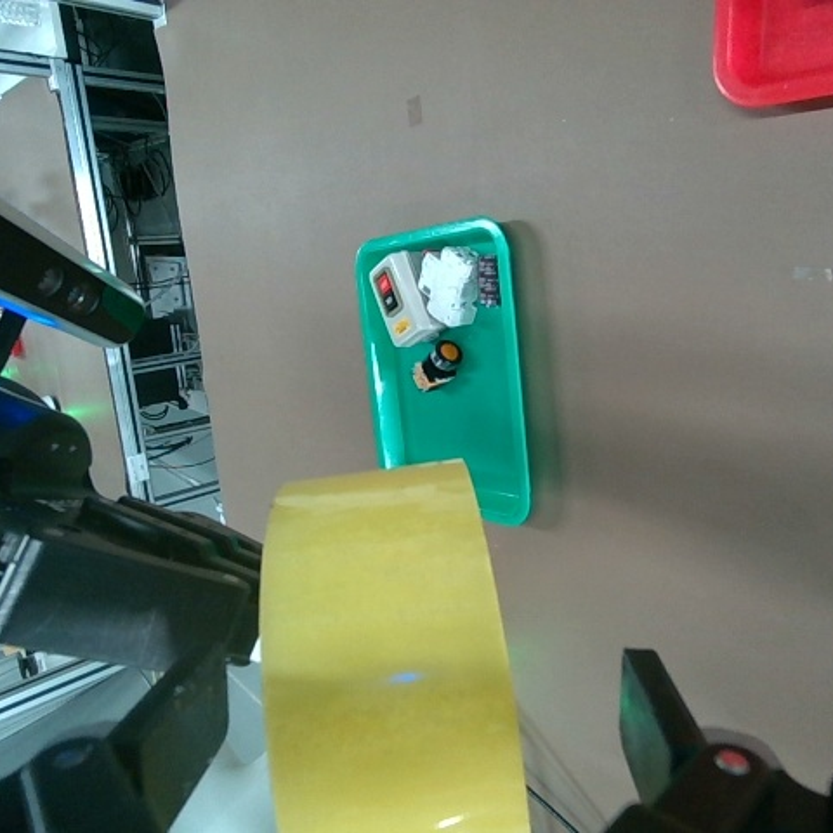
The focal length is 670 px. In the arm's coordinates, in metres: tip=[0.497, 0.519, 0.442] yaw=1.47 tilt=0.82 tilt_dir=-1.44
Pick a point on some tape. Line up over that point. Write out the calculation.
Tape: at (386, 660)
Where the gripper would land: (430, 663)
Error right in the image ≈ 0.000 m
Error up in the image ≈ 0.007 m
Image right, in the arm's axes = (cos(yaw), sin(yaw)) = (cos(1.47), sin(1.47)) = (0.101, 0.995)
Image up, in the arm's axes = (-sin(yaw), cos(yaw)) = (-0.995, 0.101)
Move = error right × image right + error up × image up = 0.000 × (0.101, 0.995) + 0.007 × (-0.995, 0.101) = (-0.007, 0.001) m
New position = tip + move = (0.497, 0.519) + (-0.007, 0.001) = (0.490, 0.520) m
Distance to move = √((-0.007)² + 0.001²) = 0.007 m
Lined up to begin with (within 0.02 m)? 0.007 < 0.02, so yes
